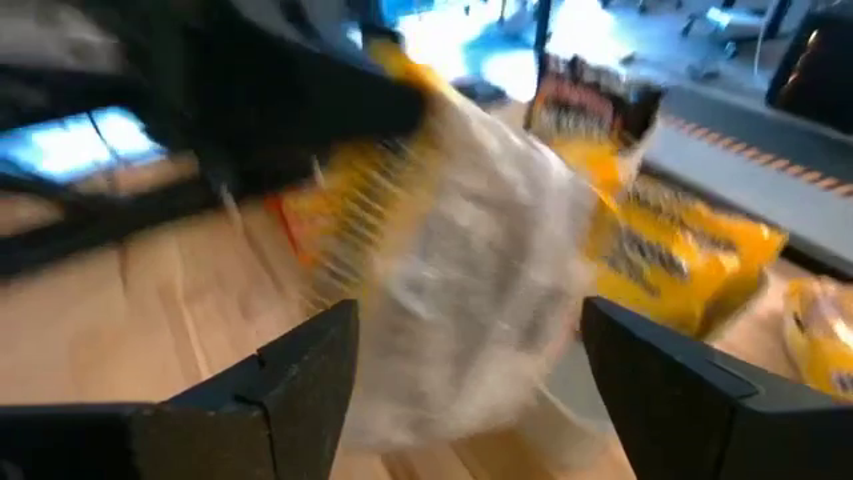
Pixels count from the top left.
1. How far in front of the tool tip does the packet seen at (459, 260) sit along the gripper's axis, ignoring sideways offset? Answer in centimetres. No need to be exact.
approximately 3 centimetres
